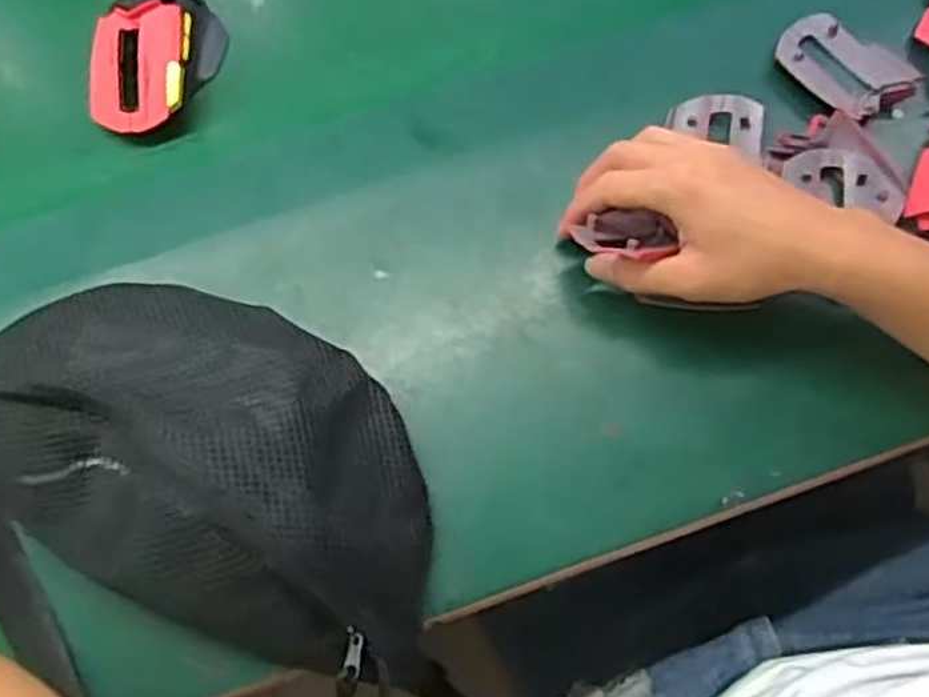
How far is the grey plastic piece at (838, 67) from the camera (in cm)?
53.8
